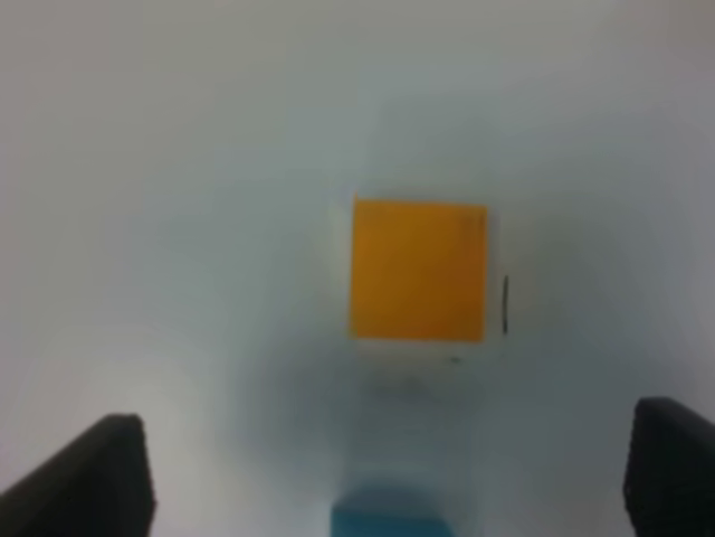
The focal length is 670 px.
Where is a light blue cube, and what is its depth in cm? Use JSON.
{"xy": [388, 520], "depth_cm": 22.1}
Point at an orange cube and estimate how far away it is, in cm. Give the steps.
Position in the image: (420, 269)
Edge pixels: (417, 339), (421, 201)
Size in pixels = √((421 - 417)² + (339 - 201)²) = 138 px
Real size ≈ 3.9 cm
Distance from the camera = focal length × real size / size in pixels = 670 × 3.9 / 138 = 18.9 cm
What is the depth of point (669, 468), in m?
0.105
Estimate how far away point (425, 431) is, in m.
0.225
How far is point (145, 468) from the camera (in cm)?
11.7
